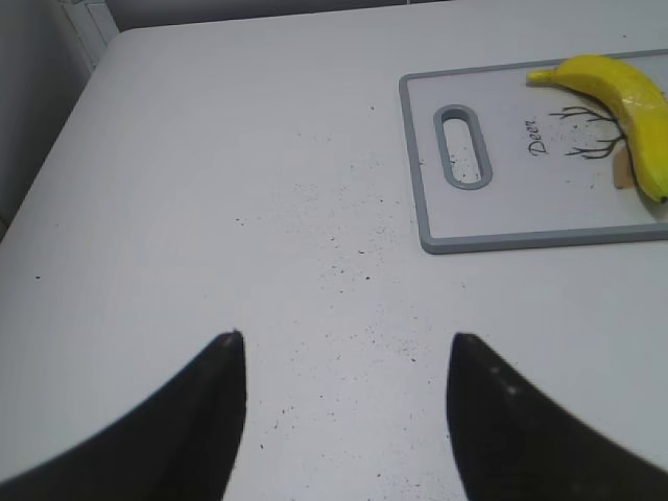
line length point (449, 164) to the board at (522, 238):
3.8 in.
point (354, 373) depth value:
13.8 in.
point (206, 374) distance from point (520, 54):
21.5 in.
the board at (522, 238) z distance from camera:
15.5 in.
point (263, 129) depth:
20.3 in.
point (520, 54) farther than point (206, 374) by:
17.8 in.
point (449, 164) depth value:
17.8 in.
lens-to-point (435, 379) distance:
13.5 in.
